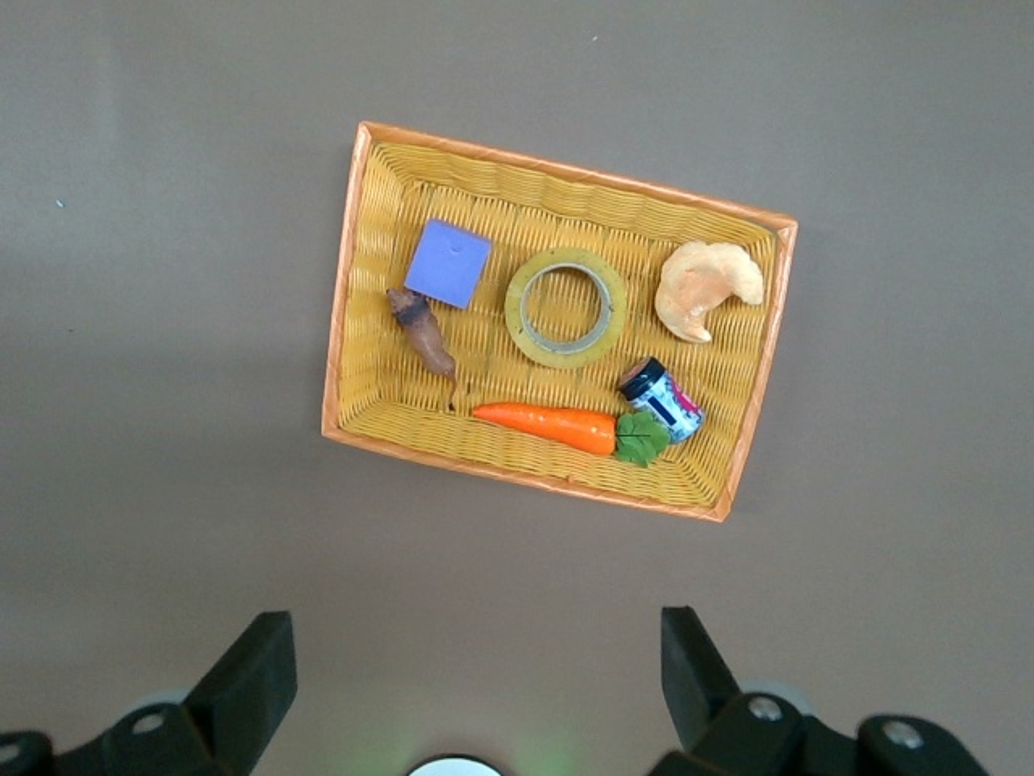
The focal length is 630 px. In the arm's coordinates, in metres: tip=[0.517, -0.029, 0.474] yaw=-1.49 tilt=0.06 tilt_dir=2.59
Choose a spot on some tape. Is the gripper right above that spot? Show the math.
Tape: at (543, 351)
Where the gripper would land: (521, 372)
Gap right in the picture ≈ 0.021 m
Gap up in the picture ≈ 0.025 m
Picture right, in the arm's axes = (cos(yaw), sin(yaw)) = (cos(-1.49), sin(-1.49)) = (0.081, -0.997)
Picture up, in the arm's axes = (-sin(yaw), cos(yaw)) = (0.997, 0.081)
Move = gap right × picture right + gap up × picture up = 0.021 × (0.081, -0.997) + 0.025 × (0.997, 0.081) = (0.027, -0.019) m
Target = tip + move = (0.517, -0.029) + (0.027, -0.019) = (0.544, -0.048) m
Length of the move = √(0.027² + (-0.019)²) = 0.033 m
Lined up (within 0.02 m)? 0.033 ≥ 0.02, so no
